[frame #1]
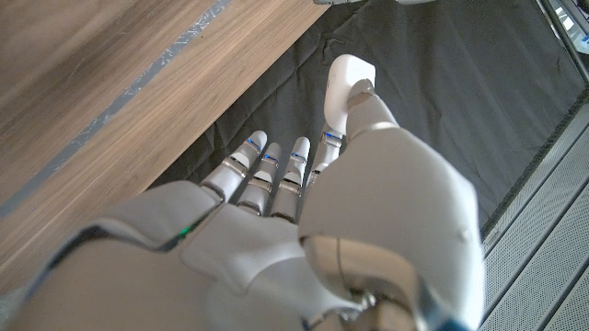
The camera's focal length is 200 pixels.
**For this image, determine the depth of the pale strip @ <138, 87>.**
27.8 cm

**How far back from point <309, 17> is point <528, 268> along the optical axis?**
70.8 cm

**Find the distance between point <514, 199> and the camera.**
72.3 cm

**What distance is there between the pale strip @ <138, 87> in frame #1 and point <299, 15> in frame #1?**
37.6 cm

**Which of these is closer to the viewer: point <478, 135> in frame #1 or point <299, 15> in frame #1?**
point <299, 15> in frame #1

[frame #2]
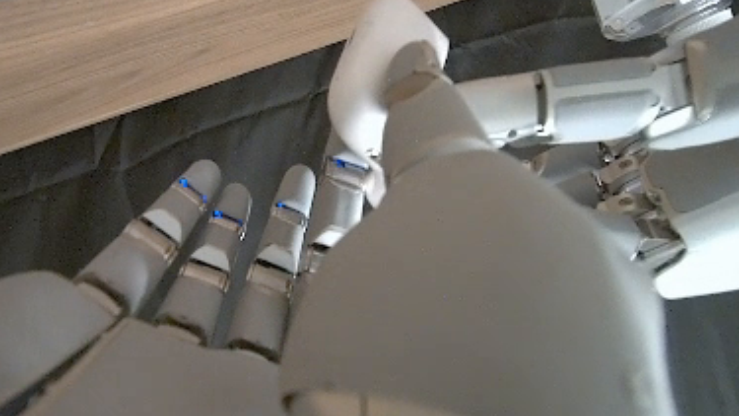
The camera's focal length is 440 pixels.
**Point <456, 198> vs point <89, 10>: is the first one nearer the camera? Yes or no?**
yes

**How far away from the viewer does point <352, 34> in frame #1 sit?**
61.1 cm

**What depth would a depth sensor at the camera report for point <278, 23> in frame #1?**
43.3 cm

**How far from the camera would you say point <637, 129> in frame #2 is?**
15.0 cm

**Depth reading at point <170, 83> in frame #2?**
51.3 cm

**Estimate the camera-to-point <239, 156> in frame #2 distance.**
58.2 cm

